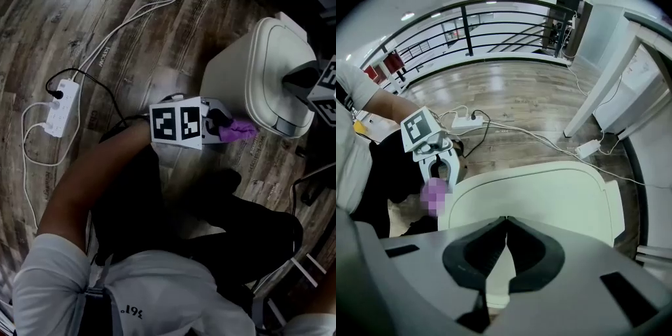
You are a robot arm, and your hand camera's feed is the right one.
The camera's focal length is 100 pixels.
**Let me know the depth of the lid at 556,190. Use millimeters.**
About 137 mm.

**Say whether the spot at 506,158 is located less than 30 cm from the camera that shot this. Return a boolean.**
false

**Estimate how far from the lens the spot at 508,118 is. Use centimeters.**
The camera is 67.7 cm from the spot at 508,118.

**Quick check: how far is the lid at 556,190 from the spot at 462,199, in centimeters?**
14.0 cm

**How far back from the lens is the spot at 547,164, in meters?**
It's 0.144 m away.

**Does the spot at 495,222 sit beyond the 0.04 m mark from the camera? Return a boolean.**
true

